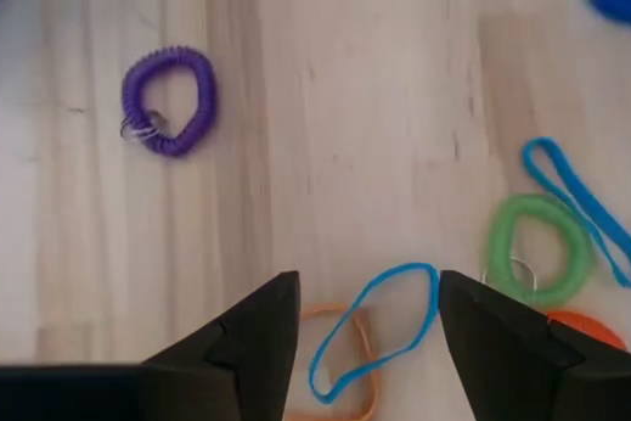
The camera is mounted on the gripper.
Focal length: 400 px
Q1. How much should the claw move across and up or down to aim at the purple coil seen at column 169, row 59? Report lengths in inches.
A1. Adjust 3.6 inches left and 2.6 inches up.

